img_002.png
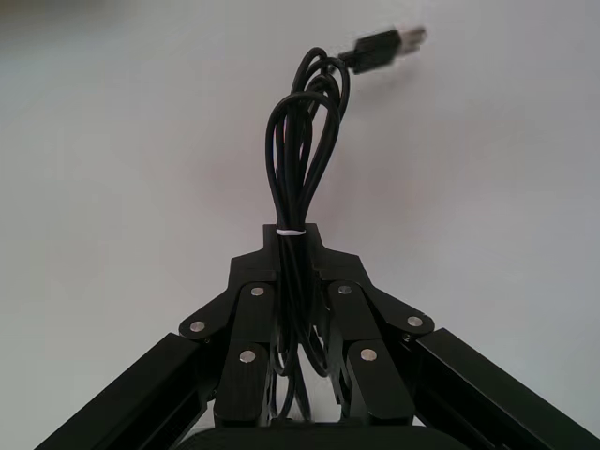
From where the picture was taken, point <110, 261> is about 11.2 in away.
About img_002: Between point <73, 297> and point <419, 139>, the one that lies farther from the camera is point <73, 297>.
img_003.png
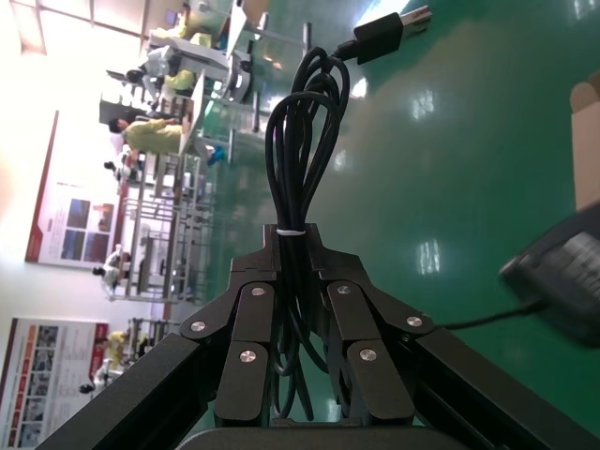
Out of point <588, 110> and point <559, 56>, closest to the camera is point <588, 110>.
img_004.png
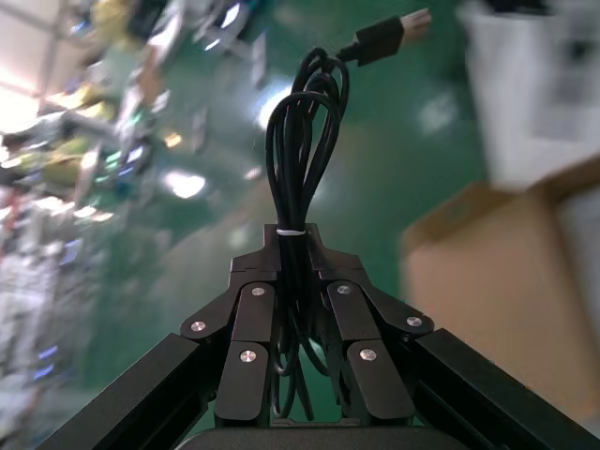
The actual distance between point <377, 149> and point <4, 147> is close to 186.5 in.
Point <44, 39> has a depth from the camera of 159.1 in.
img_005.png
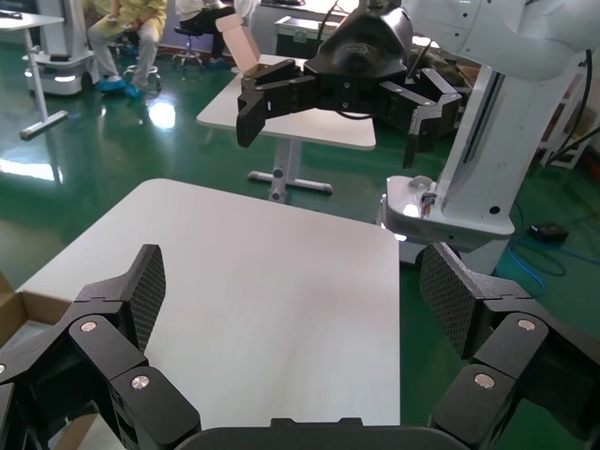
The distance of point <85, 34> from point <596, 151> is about 175.9 in.
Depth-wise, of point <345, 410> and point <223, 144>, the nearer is point <345, 410>.
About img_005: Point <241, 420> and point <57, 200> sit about 84.4 in from each other.
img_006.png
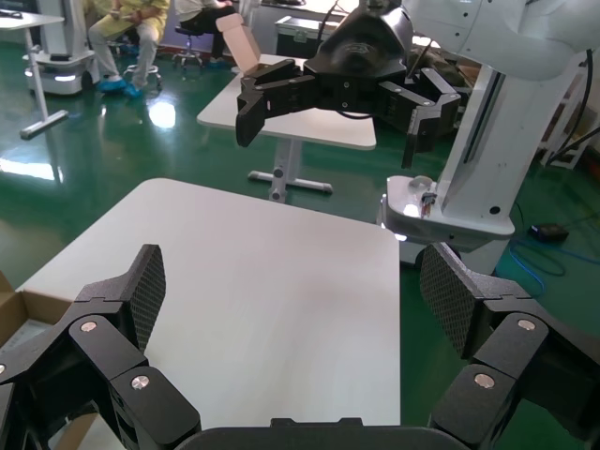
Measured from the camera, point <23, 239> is 73.0 in away.
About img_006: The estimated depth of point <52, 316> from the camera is 22.1 in.
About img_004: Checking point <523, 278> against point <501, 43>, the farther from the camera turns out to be point <501, 43>.
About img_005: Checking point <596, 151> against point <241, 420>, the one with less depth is point <241, 420>.
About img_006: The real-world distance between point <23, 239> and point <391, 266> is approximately 72.6 in.
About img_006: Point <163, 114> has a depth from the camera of 136.2 in.
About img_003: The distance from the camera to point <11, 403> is 156.5 in.
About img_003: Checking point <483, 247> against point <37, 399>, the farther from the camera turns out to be point <37, 399>.
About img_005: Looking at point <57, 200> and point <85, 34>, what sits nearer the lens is point <57, 200>.
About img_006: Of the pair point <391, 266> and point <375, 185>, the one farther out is point <375, 185>.
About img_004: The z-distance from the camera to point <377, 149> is 31.9 in.
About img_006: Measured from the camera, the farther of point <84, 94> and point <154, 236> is point <84, 94>.
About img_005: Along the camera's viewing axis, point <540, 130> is 65.2 in out.
